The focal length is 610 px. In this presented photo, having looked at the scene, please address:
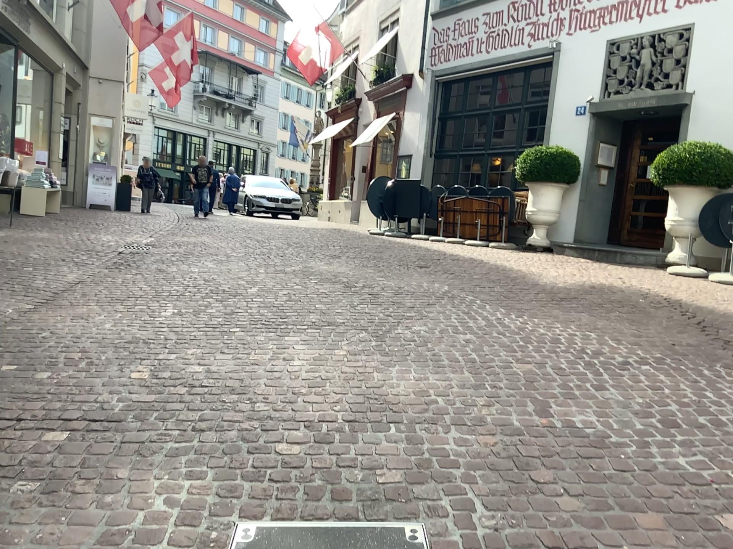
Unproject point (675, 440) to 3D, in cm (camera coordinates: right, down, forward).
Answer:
(147, 78, 285)

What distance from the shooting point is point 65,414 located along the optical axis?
2.86 m

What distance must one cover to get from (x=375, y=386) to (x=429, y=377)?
14.3 inches

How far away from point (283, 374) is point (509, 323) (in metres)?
2.13

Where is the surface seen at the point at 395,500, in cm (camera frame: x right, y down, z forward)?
(13, 84, 227)

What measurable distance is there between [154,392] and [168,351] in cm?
71

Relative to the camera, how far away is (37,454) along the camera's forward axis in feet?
8.13

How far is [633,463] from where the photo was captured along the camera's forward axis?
2.62 m

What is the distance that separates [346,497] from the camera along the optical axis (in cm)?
228

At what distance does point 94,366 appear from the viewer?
3.56 metres

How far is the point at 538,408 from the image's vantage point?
10.3 feet

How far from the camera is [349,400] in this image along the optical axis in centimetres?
317

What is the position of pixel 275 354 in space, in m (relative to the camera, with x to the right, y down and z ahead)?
(-0.54, 0.51, 3.87)

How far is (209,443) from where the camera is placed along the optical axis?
265 centimetres

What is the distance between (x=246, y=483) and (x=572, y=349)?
2685 millimetres

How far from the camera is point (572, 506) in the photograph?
7.43ft

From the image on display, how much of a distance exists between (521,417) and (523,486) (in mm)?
672
